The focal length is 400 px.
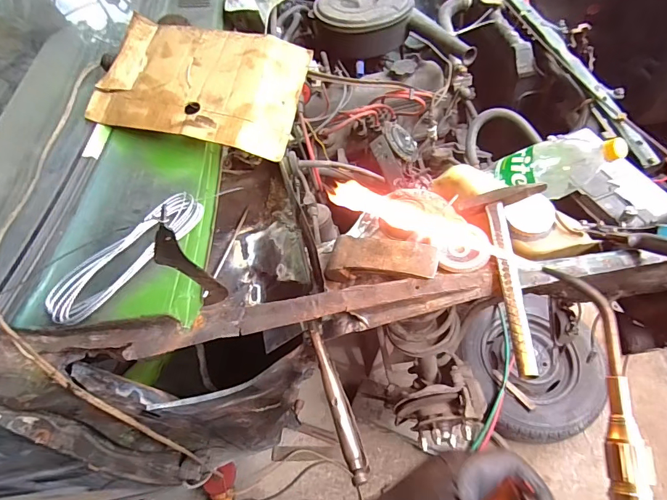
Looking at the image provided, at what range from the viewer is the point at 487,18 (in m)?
1.00

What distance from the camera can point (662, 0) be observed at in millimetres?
1858

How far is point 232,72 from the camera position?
0.63 m

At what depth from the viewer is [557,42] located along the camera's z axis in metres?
0.93

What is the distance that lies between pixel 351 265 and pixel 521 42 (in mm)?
744

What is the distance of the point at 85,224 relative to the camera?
535 millimetres

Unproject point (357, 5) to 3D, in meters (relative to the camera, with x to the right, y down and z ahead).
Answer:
(0.063, -0.609, 1.027)

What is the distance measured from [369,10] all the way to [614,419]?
1.02 metres

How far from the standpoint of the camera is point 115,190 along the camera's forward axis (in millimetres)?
571

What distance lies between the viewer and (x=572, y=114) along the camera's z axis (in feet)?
2.85

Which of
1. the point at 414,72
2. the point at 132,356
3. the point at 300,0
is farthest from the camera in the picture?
the point at 300,0

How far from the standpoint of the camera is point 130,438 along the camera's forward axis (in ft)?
2.00

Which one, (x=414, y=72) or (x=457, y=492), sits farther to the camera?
(x=414, y=72)

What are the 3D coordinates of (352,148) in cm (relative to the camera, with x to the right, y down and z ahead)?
(5.4, -26.2, 104.8)

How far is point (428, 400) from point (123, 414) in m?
0.65

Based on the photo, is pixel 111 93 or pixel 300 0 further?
pixel 300 0

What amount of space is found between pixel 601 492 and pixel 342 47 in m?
1.55

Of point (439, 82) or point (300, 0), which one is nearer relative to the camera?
point (439, 82)

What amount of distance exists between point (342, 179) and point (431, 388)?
1.775 feet

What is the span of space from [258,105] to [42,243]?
336 millimetres

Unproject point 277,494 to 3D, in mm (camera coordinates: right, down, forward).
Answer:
(-180, 797, 1277)

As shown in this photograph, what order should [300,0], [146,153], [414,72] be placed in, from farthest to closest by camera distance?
[300,0] → [414,72] → [146,153]

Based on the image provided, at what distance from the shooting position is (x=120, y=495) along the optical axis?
742 mm
